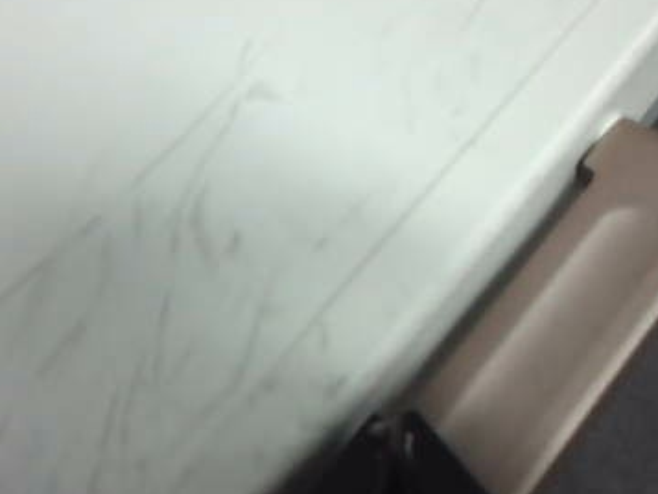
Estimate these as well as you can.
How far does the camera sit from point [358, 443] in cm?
10.8 cm
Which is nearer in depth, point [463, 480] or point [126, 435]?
point [463, 480]
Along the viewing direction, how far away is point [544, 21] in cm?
14.4 cm
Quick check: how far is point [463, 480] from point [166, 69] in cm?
9.4 cm
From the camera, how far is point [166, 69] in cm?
15.4 cm
